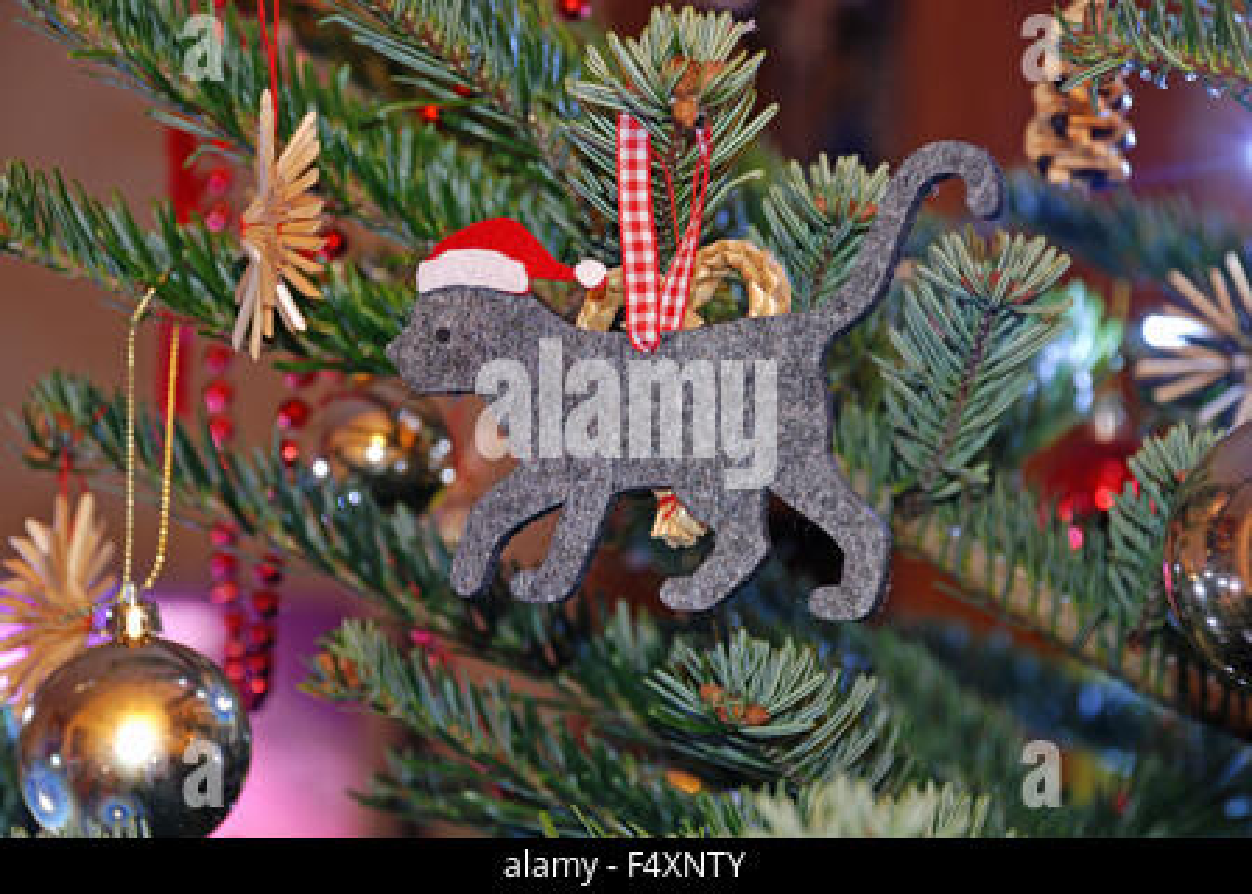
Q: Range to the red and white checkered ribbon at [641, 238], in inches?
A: 16.9
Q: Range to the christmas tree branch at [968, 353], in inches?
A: 17.0
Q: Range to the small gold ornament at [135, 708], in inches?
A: 17.4
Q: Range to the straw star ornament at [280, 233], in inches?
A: 18.0
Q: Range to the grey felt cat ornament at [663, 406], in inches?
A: 16.9
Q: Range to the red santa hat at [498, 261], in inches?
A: 17.2
